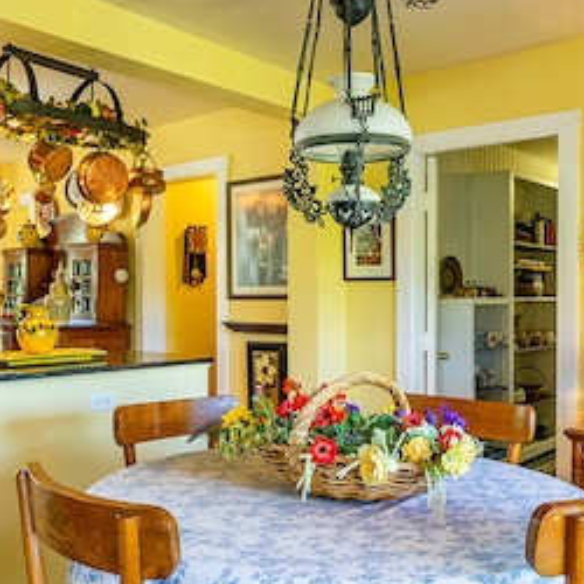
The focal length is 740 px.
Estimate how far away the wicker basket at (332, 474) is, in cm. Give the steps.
Opposite edges: (275, 473), (422, 473)
Physical size ≈ 32.6 cm
Size in the image = 422 - 275 = 147 px
Distance = focal length × physical size / size in the image = 740 × 32.6 / 147 = 164.1 cm
